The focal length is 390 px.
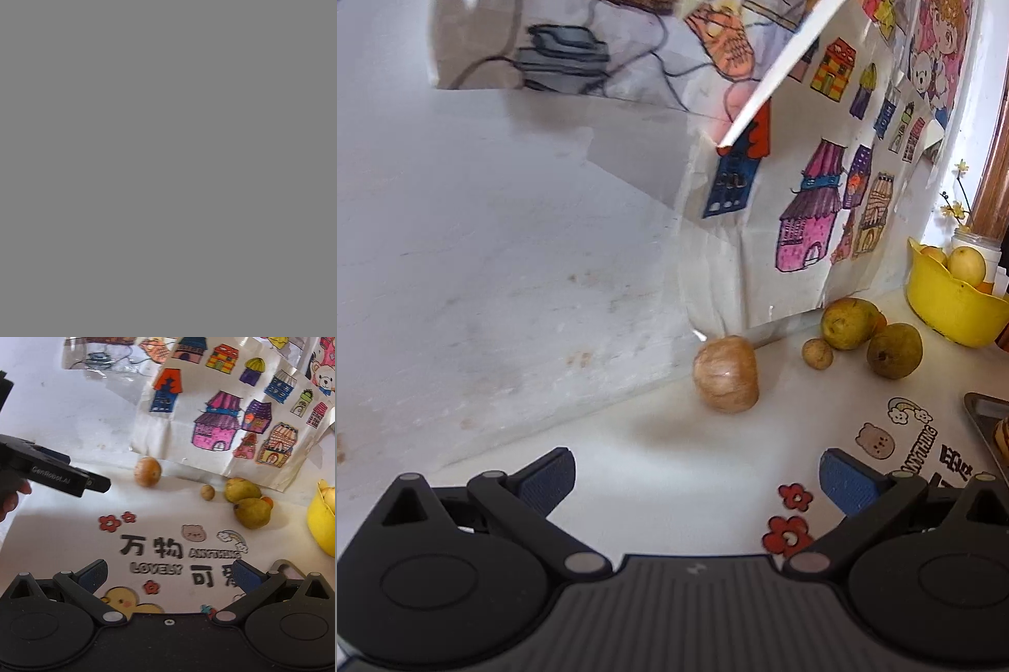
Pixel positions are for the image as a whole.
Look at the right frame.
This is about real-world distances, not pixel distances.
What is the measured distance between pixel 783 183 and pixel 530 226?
168 mm

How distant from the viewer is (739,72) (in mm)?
168

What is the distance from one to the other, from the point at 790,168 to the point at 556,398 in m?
0.21

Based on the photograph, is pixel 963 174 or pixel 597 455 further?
pixel 963 174

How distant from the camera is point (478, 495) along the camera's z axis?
80mm

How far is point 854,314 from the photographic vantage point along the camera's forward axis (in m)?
0.34

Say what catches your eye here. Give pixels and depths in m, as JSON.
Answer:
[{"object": "metal tray", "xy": [1004, 455], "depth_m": 0.234}, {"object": "tan round fruit", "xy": [725, 374], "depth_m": 0.233}, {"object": "small brown fruit", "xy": [816, 353], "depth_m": 0.314}, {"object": "yellow bowl", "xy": [946, 305], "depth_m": 0.420}]

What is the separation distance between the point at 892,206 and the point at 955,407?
241mm

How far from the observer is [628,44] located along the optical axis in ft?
0.42

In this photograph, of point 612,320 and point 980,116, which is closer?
point 612,320

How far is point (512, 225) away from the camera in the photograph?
148 mm

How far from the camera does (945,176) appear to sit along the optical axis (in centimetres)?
47.1

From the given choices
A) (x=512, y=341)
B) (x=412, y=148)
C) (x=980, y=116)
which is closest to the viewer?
(x=412, y=148)

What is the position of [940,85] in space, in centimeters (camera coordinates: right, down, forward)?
(34.3, -34.1, 33.2)

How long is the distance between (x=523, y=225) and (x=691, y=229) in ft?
0.32

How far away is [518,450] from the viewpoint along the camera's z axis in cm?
19.0

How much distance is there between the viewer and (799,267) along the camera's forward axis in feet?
0.99

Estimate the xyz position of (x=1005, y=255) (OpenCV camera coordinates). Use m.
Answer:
(0.728, -0.192, 0.595)
